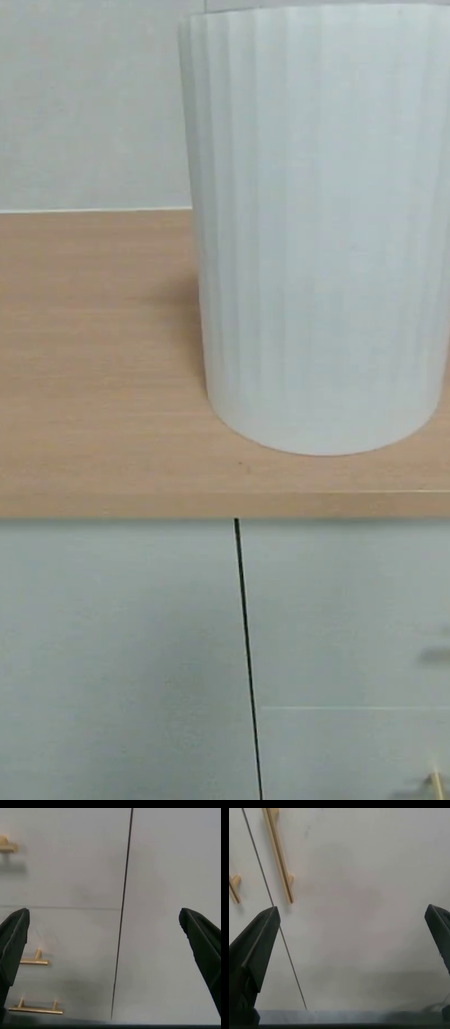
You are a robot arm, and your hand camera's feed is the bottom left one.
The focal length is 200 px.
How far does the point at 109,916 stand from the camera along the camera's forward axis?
325 millimetres

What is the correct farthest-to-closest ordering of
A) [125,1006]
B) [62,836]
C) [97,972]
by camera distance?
[125,1006] > [97,972] > [62,836]

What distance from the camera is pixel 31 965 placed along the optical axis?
1.385 feet

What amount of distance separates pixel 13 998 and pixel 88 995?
212mm

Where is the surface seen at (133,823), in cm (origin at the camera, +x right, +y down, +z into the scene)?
(2.5, -10.5, 22.4)

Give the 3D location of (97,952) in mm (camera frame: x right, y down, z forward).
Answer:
(-26, 67, 394)

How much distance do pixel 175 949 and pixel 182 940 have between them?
0.028 m

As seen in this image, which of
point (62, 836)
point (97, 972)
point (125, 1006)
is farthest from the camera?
point (125, 1006)

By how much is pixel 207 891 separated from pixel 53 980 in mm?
372

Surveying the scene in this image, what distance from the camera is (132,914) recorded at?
0.325 m

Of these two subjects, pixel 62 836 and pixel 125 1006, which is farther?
pixel 125 1006

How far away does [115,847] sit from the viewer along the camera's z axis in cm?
24.3

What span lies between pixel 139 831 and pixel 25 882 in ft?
0.539

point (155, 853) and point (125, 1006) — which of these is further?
point (125, 1006)

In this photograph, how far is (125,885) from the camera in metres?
0.283

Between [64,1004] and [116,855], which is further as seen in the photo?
[64,1004]

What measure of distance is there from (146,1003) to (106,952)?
0.900 feet

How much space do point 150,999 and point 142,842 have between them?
452mm

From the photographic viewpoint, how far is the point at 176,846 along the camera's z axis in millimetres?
247

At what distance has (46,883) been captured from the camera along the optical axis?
0.275 metres

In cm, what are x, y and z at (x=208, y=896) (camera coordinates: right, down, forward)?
(14.0, -3.2, 30.4)

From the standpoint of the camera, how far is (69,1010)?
0.609 m

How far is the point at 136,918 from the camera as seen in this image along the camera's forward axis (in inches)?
13.02
